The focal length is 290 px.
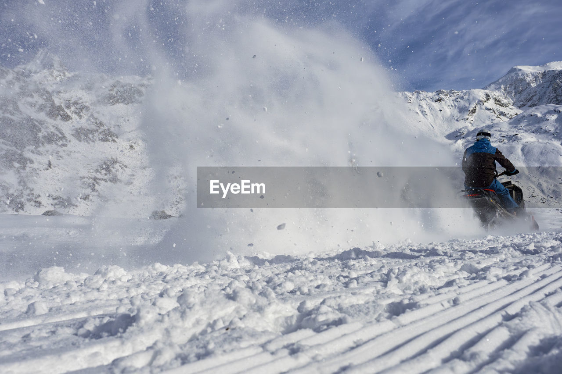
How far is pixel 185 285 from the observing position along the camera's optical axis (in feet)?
9.12

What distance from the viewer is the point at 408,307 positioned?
1849 millimetres

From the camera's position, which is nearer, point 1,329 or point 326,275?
point 1,329

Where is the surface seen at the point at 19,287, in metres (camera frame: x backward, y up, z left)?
(-3.05, -1.04, 2.72)

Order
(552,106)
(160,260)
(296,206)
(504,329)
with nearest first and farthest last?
(504,329) < (160,260) < (296,206) < (552,106)

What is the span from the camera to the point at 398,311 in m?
1.85

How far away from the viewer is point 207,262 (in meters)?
4.88

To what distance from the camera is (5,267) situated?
4.29 metres

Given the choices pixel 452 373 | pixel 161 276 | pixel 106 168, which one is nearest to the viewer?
pixel 452 373

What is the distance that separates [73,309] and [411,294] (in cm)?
248

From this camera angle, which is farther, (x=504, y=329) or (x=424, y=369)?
(x=504, y=329)

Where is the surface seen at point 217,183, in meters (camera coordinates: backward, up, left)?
(-9.41, 0.13, 2.02)

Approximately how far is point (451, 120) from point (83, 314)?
259ft

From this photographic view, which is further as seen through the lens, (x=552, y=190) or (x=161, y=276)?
(x=552, y=190)

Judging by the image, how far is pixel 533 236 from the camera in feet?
17.4

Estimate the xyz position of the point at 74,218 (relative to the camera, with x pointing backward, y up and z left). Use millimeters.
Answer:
(-7594, -806, 5332)

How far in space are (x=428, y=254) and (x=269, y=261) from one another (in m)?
2.31

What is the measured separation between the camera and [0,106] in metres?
62.7

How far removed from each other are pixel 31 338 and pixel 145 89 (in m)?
19.0

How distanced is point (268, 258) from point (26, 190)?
72495 mm

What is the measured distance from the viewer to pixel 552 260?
3.09 metres

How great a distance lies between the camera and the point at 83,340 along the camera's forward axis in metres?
1.55

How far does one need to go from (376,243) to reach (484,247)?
1.93 m
